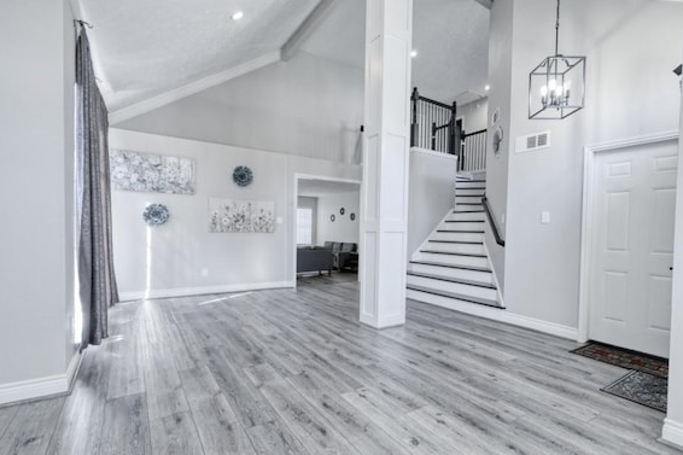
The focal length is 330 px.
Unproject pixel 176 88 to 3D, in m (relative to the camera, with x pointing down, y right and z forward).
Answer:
(-2.34, -2.80, 5.75)

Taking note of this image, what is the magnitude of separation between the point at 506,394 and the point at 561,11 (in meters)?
4.08

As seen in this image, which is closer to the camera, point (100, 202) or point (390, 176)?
point (100, 202)

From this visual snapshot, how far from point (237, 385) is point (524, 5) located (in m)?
5.18

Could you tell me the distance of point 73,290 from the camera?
256cm

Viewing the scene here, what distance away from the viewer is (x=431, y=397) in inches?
89.8

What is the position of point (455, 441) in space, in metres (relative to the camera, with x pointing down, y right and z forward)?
(1.18, 0.63, 1.80)

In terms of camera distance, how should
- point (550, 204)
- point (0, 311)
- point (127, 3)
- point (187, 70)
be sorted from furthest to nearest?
point (187, 70), point (550, 204), point (127, 3), point (0, 311)

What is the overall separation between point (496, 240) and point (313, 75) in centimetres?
523

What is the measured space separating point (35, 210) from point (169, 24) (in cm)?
243

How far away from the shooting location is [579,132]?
361cm

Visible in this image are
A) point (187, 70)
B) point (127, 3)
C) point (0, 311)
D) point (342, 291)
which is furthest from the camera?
point (342, 291)

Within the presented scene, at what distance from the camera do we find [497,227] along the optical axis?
15.0 feet

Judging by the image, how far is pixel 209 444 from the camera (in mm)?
1739

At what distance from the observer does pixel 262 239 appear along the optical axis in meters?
6.45

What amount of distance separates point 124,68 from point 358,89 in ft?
16.9

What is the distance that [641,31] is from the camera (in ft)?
10.5

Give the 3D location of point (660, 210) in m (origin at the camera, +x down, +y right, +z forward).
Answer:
(-0.15, 3.00, 3.14)

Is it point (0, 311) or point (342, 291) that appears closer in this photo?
point (0, 311)

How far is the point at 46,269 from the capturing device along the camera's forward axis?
226 cm

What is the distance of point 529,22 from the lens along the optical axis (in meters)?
4.11

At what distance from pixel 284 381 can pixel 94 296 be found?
77.0 inches
